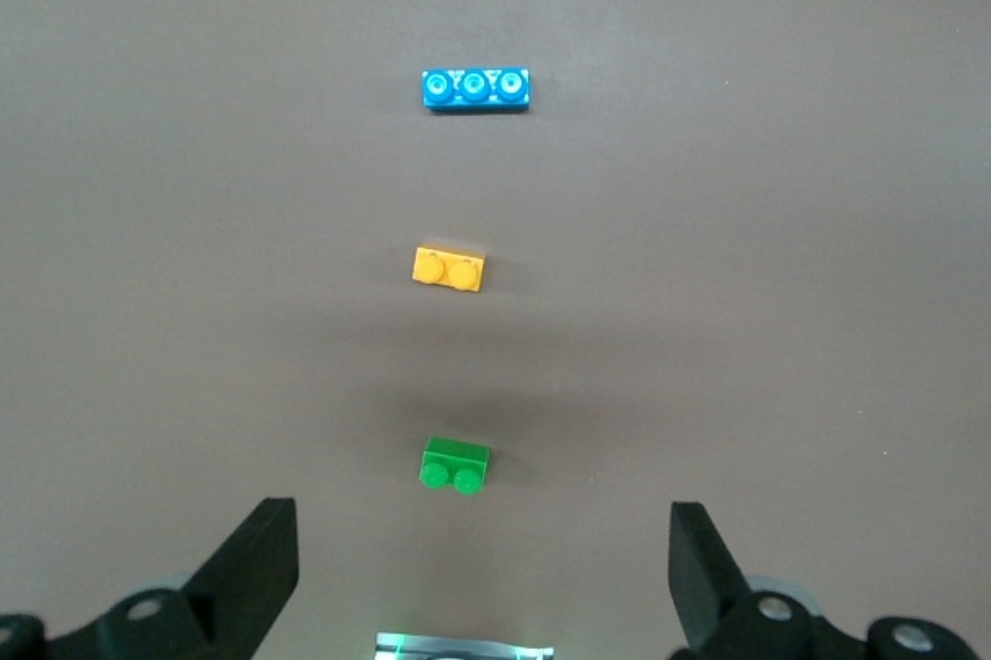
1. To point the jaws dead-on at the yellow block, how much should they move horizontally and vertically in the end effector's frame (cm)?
7.3 centimetres to the left, 3.3 centimetres up
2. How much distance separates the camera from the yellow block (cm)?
57.4 centimetres
